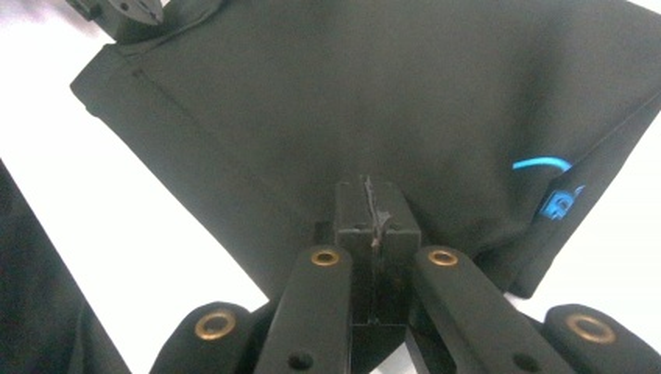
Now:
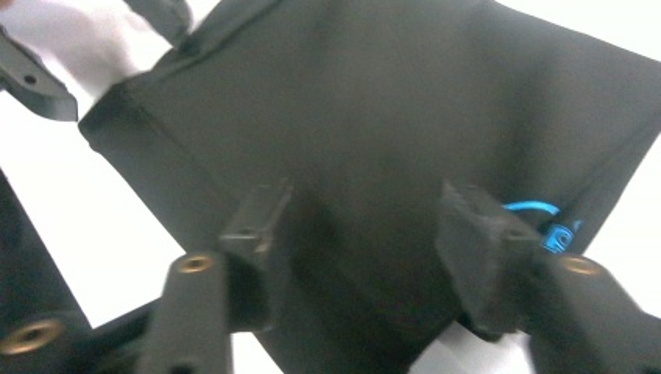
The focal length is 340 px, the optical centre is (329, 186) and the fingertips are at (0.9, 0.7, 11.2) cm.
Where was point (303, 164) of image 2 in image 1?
[313, 126]
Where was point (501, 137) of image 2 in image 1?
[515, 94]
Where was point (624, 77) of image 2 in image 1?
[642, 31]
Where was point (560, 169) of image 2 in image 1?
[574, 125]
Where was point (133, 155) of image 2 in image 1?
[133, 118]
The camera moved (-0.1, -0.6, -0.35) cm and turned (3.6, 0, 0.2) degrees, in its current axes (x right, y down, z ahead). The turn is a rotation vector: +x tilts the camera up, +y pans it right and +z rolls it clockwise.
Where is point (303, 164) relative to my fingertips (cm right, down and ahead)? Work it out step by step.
Same point in image 1: (313, 126)
Lens distortion: small
With the camera's turn undone = (313, 126) rotated by (-3.6, 0, -0.2) degrees = (313, 148)
Shift in y = 148 - 164 = -16 px
Pixels from centre = 148 - 186 = -38 px
Depth = (focal length · move down - pixels from centre · move ahead) / shift = (340 · (-0.6) - (-38) · (-0.35)) / (-16) = (-204 - 13.3) / (-16) = -217.3 / (-16) = 13.6 cm
Right of the camera = (x - centre x) · depth / focal length = (303 - 329) · 13.6 / 340 = -1.0 cm
Down from the camera = (y - centre y) · depth / focal length = (164 - 186) · 13.6 / 340 = -0.9 cm
From the fingertips = (right, down, depth) - fingertips = (-1.0, -0.9, 13.6) - (0.9, 0.7, 11.2) = (-1.9, -1.6, 2.4) cm
Between the fingers? no
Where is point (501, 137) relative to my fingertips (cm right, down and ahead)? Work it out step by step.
Same point in image 1: (515, 94)
Lens distortion: small, but the shift is too small to rely on once the turn is undone
Depth ≈ 13.0 cm
Right of the camera = (x - centre x) · depth / focal length = (501 - 329) · 13.0 / 340 = 6.6 cm
Down from the camera = (y - centre y) · depth / focal length = (137 - 186) · 13.0 / 340 = -1.9 cm
From the fingertips = (right, down, depth) - fingertips = (6.6, -1.9, 13.0) - (0.9, 0.7, 11.2) = (5.7, -2.6, 1.8) cm
Between the fingers? no
